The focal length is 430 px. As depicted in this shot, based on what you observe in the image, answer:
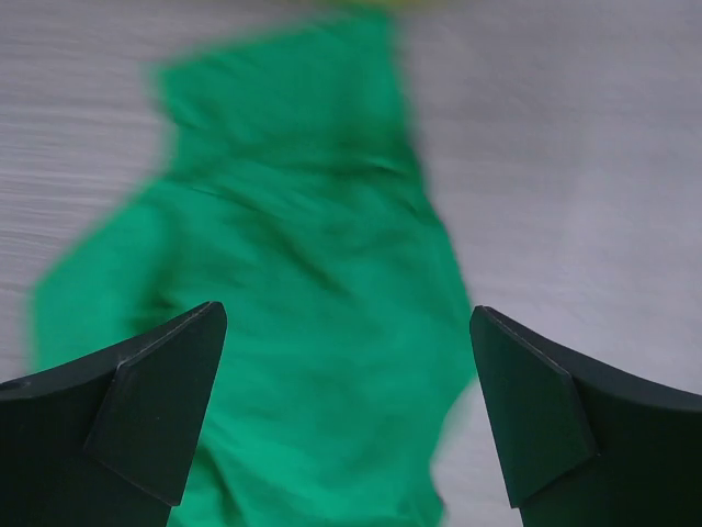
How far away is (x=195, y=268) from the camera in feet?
1.067

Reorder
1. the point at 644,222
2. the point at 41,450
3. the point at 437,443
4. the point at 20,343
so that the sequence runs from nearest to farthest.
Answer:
the point at 41,450 < the point at 644,222 < the point at 437,443 < the point at 20,343

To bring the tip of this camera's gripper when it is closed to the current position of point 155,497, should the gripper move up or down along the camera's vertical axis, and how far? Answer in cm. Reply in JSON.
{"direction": "down", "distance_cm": 3.7}

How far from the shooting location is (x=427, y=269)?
0.952 feet

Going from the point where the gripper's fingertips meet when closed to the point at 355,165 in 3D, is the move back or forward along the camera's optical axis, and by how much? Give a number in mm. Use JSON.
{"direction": "forward", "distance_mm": 142}

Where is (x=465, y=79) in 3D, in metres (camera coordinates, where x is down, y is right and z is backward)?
(-0.116, 0.072, -0.271)

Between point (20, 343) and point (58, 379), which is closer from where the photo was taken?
point (58, 379)

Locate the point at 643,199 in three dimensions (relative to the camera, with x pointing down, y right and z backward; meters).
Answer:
(-0.039, 0.178, -0.261)

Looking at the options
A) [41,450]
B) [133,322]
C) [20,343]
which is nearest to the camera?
[41,450]

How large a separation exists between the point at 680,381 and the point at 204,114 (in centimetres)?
37.0

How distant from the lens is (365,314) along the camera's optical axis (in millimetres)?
306

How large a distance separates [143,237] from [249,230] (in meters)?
0.092

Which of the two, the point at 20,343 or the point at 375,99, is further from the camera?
the point at 20,343

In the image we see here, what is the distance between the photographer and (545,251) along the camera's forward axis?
0.279m

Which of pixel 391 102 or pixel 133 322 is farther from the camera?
pixel 133 322

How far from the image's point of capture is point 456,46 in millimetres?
269

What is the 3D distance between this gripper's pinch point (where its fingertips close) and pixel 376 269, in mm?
151

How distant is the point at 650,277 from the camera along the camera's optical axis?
0.268 metres

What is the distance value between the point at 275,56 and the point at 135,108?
0.120m

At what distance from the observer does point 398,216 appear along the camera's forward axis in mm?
287

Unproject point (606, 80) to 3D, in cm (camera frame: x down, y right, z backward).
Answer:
(-10.9, 15.2, -25.4)

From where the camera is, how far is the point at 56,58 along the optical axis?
0.333 metres

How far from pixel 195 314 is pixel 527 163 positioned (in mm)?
228

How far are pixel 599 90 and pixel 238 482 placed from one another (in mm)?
375

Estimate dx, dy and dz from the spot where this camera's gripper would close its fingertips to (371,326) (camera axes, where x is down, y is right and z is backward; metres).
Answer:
(0.027, 0.016, -0.156)

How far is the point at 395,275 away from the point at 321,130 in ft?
0.364

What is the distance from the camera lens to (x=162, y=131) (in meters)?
0.323
